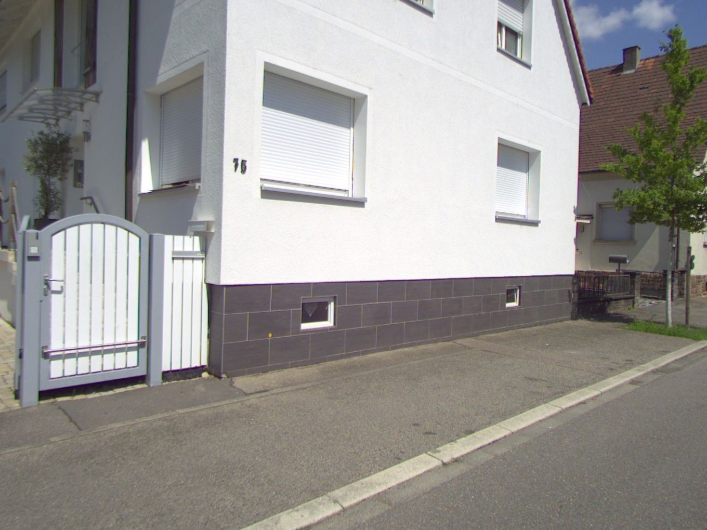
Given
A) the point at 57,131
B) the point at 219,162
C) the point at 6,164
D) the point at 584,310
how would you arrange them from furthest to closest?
the point at 6,164, the point at 584,310, the point at 57,131, the point at 219,162

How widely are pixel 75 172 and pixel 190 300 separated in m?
5.50

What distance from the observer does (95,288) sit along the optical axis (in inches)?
187

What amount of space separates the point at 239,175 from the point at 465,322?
468 cm

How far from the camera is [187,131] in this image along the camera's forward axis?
21.0 ft

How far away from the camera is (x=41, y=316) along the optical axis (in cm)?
435

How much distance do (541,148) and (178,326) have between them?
789 cm

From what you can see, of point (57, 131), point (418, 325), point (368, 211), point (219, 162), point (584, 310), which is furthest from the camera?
point (584, 310)

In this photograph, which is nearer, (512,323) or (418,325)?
(418,325)

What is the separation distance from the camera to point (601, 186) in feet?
66.6

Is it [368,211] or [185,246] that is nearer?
[185,246]

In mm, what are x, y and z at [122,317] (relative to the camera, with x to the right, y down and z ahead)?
(-2257, 496, 4948)

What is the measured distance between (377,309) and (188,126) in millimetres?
3361

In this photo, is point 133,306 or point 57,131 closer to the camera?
point 133,306

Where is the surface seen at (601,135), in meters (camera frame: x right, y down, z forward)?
(10.01, -5.06, 21.24)

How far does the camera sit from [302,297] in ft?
19.9

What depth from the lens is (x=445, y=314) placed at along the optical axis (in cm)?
811

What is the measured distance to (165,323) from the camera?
5.22 m

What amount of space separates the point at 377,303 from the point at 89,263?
366cm

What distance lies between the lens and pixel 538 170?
10275mm

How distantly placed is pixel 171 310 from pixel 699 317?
1296 centimetres

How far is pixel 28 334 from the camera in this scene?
429cm

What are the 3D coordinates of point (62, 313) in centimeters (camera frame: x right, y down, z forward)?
(-263, 42, 455)
